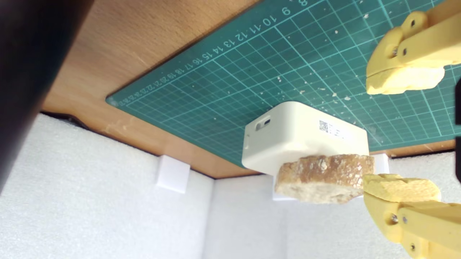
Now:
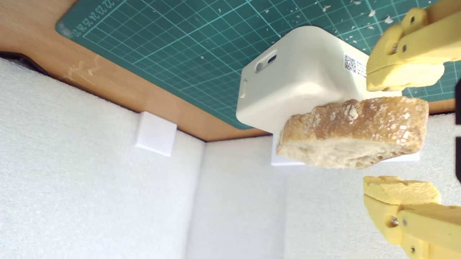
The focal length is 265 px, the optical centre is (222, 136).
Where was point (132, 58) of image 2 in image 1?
[161, 119]
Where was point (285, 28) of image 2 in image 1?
[275, 102]
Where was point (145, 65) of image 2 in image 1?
[170, 123]
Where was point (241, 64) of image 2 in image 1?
[244, 122]
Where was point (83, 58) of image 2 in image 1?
[121, 118]
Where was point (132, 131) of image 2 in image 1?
[154, 172]
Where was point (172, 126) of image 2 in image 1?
[186, 167]
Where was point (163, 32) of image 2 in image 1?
[187, 104]
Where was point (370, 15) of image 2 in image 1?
[333, 95]
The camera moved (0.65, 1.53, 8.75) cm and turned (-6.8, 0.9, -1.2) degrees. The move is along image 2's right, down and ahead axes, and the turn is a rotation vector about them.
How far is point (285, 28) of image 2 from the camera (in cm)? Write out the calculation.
Match in image 1: (275, 102)
Lens distortion: small
Without the rotation = (275, 102) rotated by (6.8, -0.9, 1.2) degrees = (273, 71)
Parallax in y = 71 - 28 = 43 px
Pixels from centre = 71 - 136 = -65 px
Depth = (focal length * move down - pixels from centre * move ahead) / parallax = (265 * 1.53 - (-65) * 8.75) / 43 = (405.45 - (-568.75)) / 43 = 974.2 / 43 = 22.7 cm
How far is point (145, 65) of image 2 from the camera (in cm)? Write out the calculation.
Match in image 1: (170, 123)
Lens distortion: small
Without the rotation = (170, 123) rotated by (6.8, -0.9, 1.2) degrees = (166, 90)
Parallax in y = 90 - 65 = 25 px
Pixels from centre = 90 - 136 = -46 px
Depth = (focal length * move down - pixels from centre * move ahead) / parallax = (265 * 1.53 - (-46) * 8.75) / 25 = (405.45 - (-402.5)) / 25 = 807.95 / 25 = 32.3 cm
